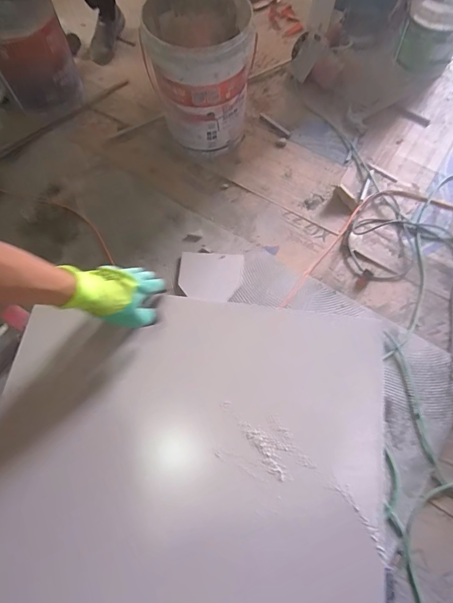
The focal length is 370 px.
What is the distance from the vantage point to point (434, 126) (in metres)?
1.248

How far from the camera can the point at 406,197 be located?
45.14 inches

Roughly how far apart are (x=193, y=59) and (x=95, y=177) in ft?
1.570

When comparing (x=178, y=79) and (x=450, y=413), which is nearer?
(x=450, y=413)

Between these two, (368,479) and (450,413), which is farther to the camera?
(450,413)

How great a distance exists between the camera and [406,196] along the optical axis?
1.148m

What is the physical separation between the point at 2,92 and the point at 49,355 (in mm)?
1176

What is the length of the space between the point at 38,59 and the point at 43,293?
1.163m

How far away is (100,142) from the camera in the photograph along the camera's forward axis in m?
1.310

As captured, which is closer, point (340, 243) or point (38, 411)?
point (38, 411)

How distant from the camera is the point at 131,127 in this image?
4.364 ft

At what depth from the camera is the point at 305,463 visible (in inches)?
20.88

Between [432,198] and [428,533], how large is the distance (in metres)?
0.933

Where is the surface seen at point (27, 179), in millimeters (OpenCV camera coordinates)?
(-623, -376, 1214)

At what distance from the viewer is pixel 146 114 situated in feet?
4.359

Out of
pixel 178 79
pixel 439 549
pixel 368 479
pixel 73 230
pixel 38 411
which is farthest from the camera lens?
pixel 73 230

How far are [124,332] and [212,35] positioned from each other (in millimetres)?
994

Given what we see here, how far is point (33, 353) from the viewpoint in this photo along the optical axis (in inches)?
23.91

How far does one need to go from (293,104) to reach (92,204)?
0.760 m

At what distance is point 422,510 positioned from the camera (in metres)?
0.802

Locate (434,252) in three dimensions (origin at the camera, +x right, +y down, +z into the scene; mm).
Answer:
(608, -140, 1070)

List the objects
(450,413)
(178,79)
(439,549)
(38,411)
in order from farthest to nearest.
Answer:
(178,79), (450,413), (439,549), (38,411)

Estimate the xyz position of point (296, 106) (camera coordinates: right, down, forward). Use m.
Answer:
(0.243, -0.662, 1.321)
